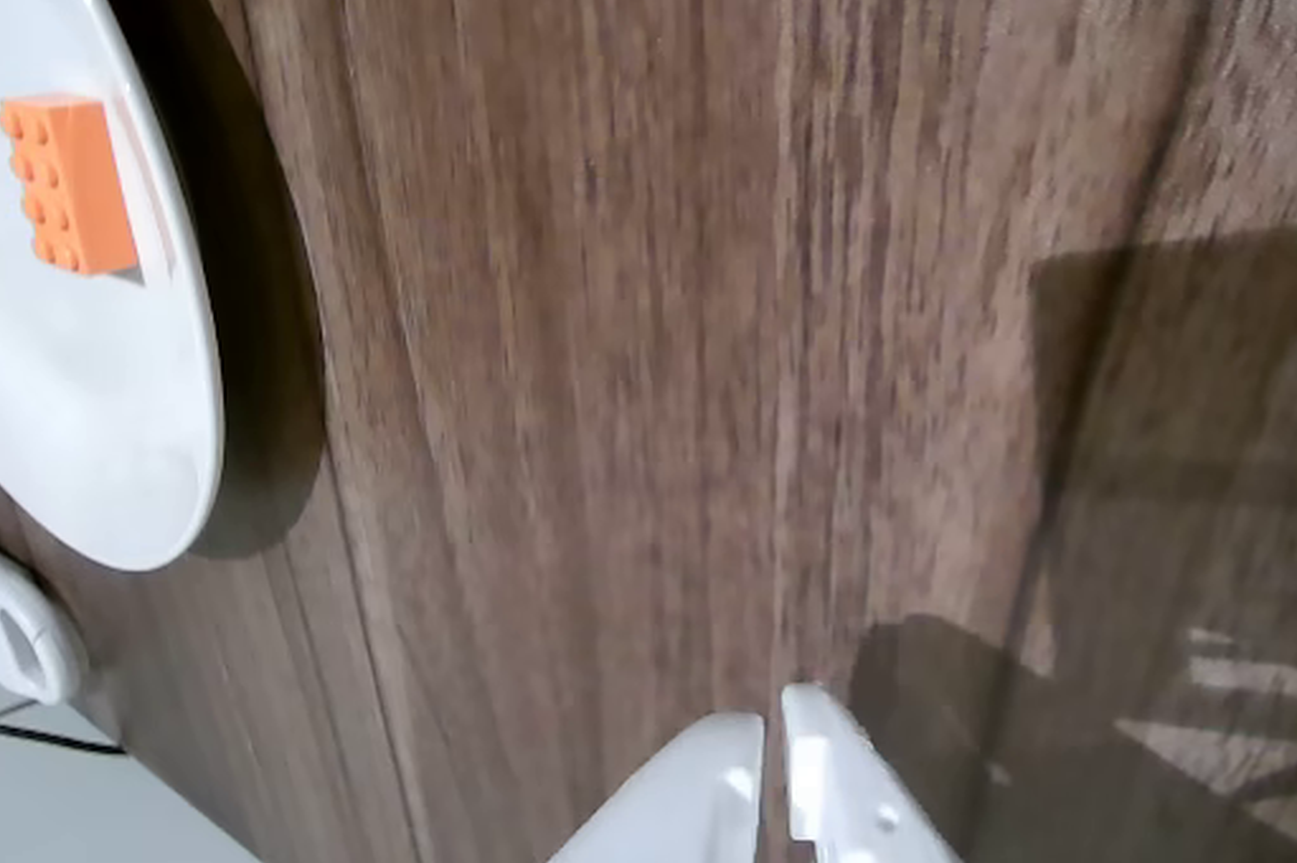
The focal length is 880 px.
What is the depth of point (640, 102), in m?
0.106
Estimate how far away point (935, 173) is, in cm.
9.0
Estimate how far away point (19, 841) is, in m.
0.283
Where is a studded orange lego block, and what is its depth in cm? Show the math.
Position in the image: (62, 161)
Endpoints: (47, 96), (87, 272)
Span in pixels = √((87 - 47)² + (272 - 96)²) = 180 px
Actual span ≈ 3.0 cm
Depth = focal length × actual span / span in pixels = 880 × 3.0 / 180 = 14.7 cm
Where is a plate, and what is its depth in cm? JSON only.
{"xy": [72, 379], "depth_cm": 20.0}
